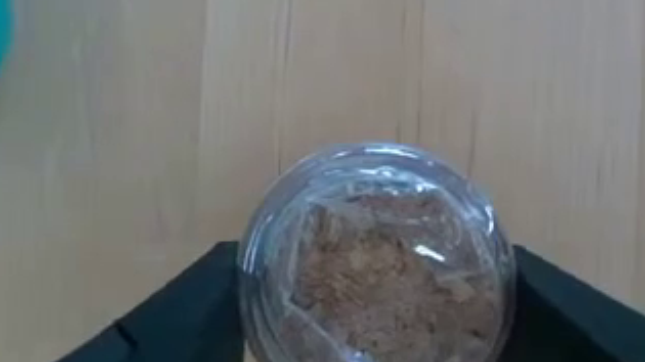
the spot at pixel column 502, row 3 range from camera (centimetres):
12.6
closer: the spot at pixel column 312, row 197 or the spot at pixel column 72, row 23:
spot at pixel column 312, row 197
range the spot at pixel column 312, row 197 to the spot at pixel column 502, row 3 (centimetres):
6.2
